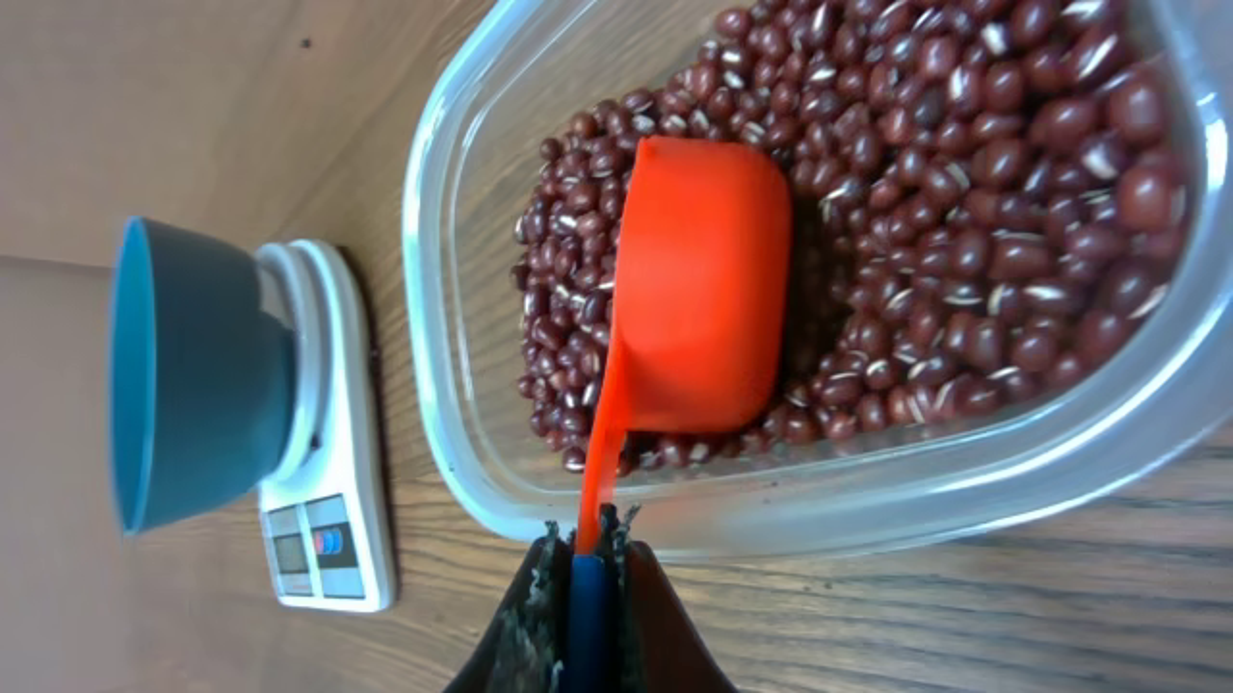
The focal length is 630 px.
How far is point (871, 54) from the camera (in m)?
0.120
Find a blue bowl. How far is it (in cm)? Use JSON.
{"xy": [203, 362], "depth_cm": 28.5}
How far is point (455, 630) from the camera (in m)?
0.284
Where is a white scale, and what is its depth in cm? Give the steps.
Pixel: (322, 499)
Edges: (293, 241), (334, 608)
Size in the image = sqrt((334 - 293)^2 + (608 - 241)^2) = 369 px
True size: about 21.0 cm
Distance from the camera = focal length * true size / size in the image = 630 * 21.0 / 369 = 35.9 cm
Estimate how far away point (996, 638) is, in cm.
13.1
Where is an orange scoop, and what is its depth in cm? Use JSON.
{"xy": [734, 272], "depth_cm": 11.2}
